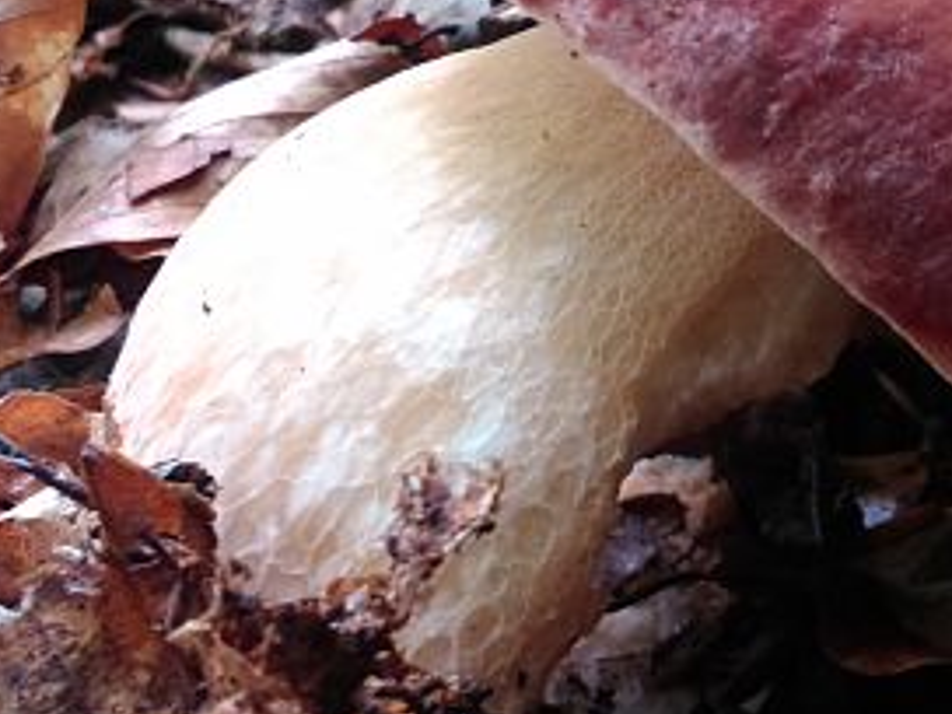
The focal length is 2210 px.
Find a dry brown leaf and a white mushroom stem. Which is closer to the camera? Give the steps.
Dry brown leaf: pixel (204, 152), depth ≈ 28.8 cm
White mushroom stem: pixel (467, 337), depth ≈ 22.2 cm
Compare the depths: 22.2 < 28.8
Answer: white mushroom stem
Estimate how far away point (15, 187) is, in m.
0.30
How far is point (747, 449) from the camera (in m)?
0.25
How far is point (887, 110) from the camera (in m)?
0.20
